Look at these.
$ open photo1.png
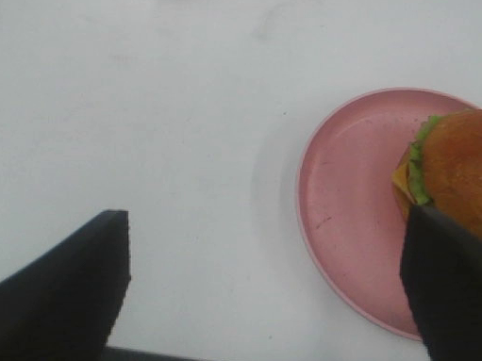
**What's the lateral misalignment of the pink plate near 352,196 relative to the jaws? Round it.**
right: 8 centimeters

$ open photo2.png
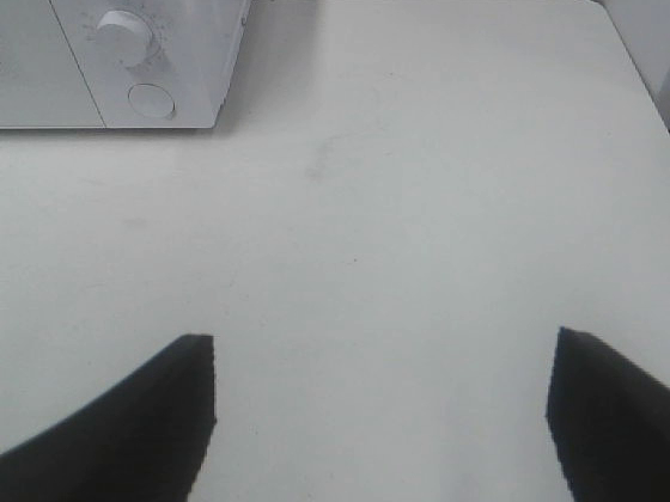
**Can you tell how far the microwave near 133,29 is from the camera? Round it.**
approximately 43 centimeters

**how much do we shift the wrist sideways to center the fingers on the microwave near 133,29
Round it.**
left: 17 centimeters

